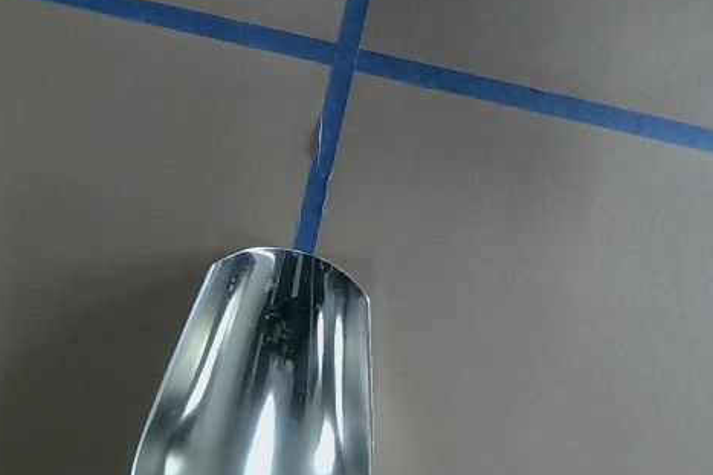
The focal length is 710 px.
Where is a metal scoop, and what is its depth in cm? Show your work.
Pixel: (251, 471)
Edge pixels: (139, 445), (370, 466)
Size in the image = √((370 − 139)² + (466 − 445)²) = 232 px
Physical size ≈ 9.8 cm
Depth = focal length × physical size ÷ size in the image = 710 × 9.8 ÷ 232 = 30.0 cm
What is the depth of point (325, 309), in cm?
31.3
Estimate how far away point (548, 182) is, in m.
0.328
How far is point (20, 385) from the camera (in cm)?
32.4
